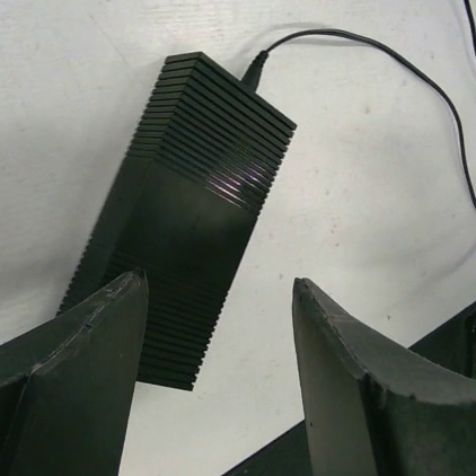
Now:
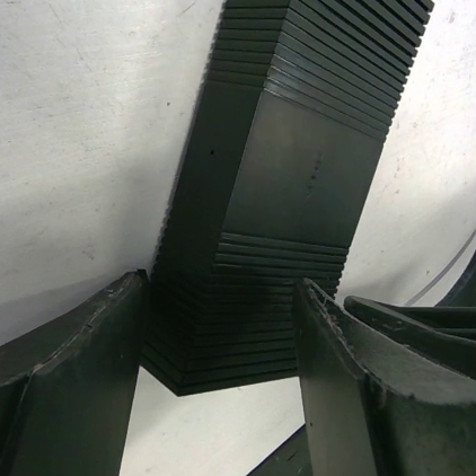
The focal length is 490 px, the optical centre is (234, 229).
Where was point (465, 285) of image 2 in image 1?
[439, 335]
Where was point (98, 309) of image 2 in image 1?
on the gripper
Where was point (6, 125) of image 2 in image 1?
[17, 197]
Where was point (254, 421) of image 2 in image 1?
[217, 429]
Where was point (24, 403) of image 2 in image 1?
on the gripper
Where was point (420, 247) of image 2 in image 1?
[374, 293]
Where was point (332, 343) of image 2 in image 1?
on the gripper
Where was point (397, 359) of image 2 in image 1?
on the gripper
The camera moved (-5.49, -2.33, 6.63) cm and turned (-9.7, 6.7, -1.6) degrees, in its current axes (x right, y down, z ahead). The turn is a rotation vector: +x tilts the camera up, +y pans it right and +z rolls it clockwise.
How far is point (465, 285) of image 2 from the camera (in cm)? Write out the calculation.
Match in image 1: (439, 335)
Lens distortion: small
With the camera's turn undone = (439, 335) rotated by (9.7, -6.7, 1.6) degrees = (369, 252)
Shift in x = 369 − 465 = -96 px
Pixels from centre = 369 − 234 = 135 px
Depth = (focal length × move right − pixels from centre × move ahead) / shift = (490 × (-5.49) − 135 × 6.63) / (-96) = (-2690.1 − 895.05) / (-96) = -3585.15 / (-96) = 37.3 cm
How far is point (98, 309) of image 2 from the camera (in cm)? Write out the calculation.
Match in image 1: it moves with the camera, so can't triangulate
Depth by eye ≈ 11.0 cm
